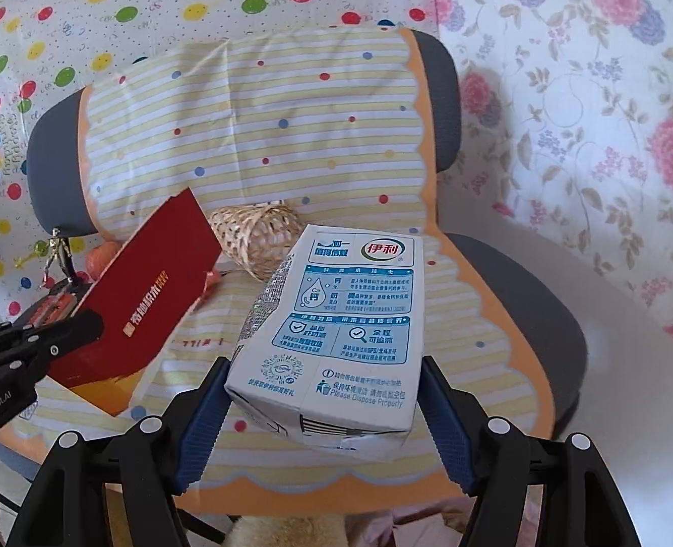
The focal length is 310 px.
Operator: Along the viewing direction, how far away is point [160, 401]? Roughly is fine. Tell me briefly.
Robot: Somewhere near 218 millimeters.
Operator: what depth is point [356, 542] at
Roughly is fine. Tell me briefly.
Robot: 256 millimeters.
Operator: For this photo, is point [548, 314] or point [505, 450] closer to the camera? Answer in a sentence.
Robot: It looks like point [505, 450] is nearer.
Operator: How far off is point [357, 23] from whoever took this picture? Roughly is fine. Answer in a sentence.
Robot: Point [357, 23] sits about 545 millimeters away.
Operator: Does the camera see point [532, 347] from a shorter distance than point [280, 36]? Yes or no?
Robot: Yes.
